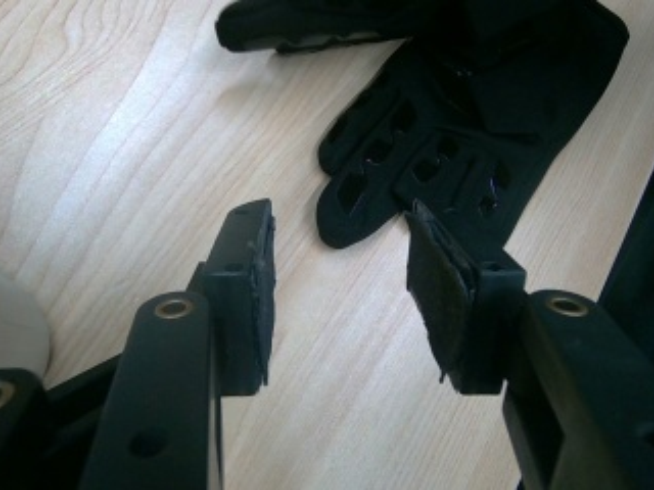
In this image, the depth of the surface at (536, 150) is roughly 9 inches.
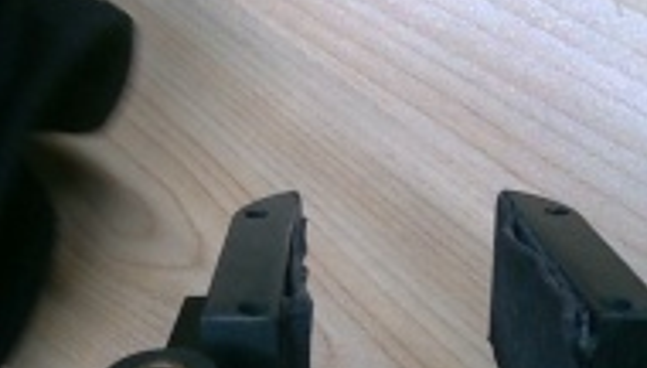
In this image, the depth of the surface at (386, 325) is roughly 6 inches.
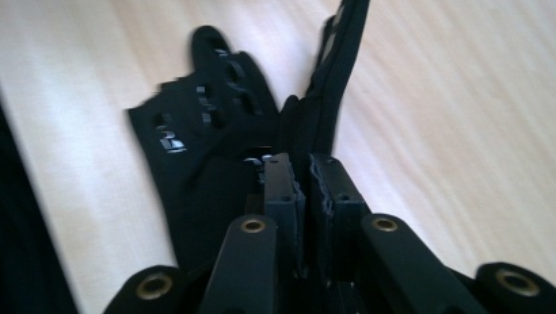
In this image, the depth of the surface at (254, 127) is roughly 8 inches.
